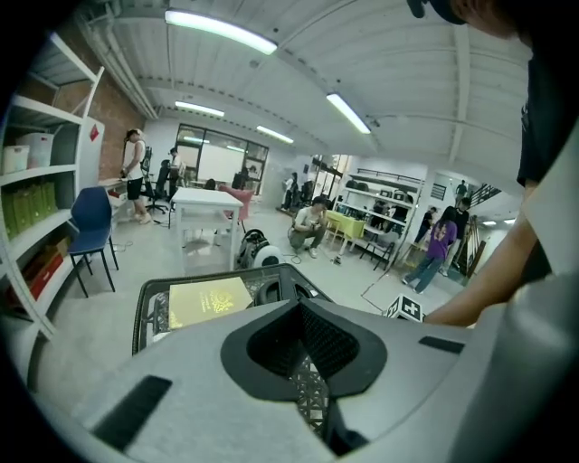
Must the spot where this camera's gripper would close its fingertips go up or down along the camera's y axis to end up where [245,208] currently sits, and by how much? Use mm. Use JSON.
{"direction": "up", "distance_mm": 468}

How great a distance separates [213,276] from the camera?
1.512 feet

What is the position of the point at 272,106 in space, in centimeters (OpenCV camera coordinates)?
(-50.8, -291.7, 248.6)

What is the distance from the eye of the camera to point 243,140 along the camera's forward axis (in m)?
4.265

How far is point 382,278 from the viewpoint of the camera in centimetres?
207.0

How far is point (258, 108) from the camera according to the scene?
8.586ft

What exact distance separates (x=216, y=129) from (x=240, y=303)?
5.442 m

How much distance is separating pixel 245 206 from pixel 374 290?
2474 mm

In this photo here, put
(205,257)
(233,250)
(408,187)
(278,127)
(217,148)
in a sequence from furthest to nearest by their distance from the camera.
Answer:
(217,148)
(278,127)
(408,187)
(205,257)
(233,250)

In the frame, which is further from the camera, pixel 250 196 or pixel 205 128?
pixel 205 128

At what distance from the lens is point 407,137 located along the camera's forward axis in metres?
2.084

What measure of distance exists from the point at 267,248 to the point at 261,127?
3.534 m

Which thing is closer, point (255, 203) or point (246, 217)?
point (246, 217)

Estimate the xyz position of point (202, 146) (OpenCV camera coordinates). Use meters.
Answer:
(-3.135, -2.883, 3.672)

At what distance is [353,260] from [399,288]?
0.977 m

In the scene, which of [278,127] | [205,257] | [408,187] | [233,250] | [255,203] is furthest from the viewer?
[255,203]

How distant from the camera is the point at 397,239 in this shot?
7.673ft

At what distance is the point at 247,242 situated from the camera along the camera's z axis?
4.852 feet

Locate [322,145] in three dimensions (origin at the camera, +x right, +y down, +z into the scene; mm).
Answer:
(954, -2975, 4178)

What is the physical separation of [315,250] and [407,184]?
8.046 feet

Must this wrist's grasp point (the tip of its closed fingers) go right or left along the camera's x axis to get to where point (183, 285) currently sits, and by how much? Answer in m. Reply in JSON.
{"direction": "left", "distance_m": 0.337}

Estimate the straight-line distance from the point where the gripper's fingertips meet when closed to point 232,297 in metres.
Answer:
0.328

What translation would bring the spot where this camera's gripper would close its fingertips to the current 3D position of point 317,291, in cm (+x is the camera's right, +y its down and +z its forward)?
(8.4, 19.3, 42.0)

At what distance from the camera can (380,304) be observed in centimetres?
145.3

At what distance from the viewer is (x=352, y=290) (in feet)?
5.361

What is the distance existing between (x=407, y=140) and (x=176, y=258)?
15.274ft
